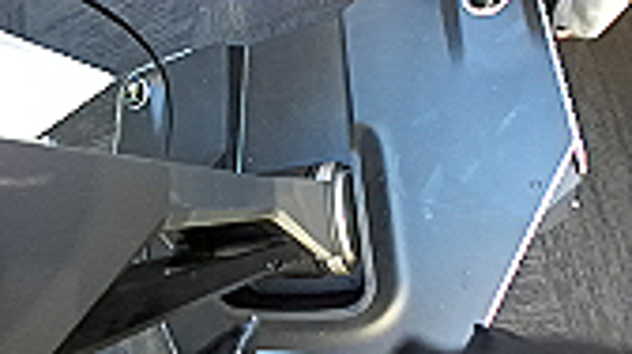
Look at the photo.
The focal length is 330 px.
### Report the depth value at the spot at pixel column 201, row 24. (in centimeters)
83.9 cm.

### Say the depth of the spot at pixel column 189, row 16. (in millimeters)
855 mm.

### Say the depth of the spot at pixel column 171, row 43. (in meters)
0.877 m.

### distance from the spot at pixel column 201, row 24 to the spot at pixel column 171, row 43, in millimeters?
106 mm.

